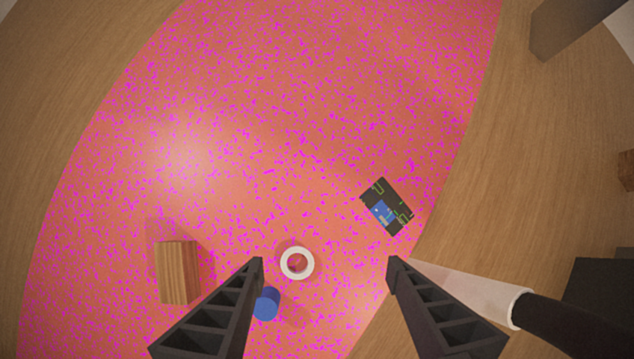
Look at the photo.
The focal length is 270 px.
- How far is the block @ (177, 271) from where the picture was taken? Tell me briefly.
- Its depth is about 32.8 centimetres.
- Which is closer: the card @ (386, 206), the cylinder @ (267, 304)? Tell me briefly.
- The cylinder, I think.
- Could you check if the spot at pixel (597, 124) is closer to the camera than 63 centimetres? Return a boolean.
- False
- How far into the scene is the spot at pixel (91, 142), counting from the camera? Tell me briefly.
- Around 40.4 centimetres.
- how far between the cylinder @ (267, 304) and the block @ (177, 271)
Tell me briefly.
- Approximately 13.3 centimetres.
